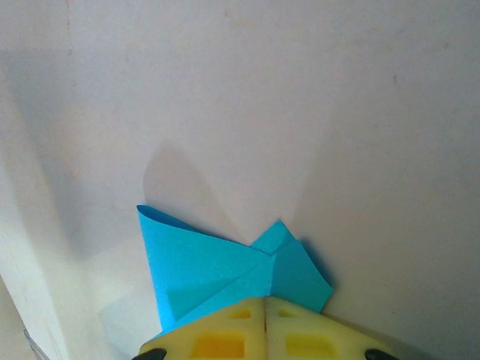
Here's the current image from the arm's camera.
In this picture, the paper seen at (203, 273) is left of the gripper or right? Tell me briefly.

The paper? left.

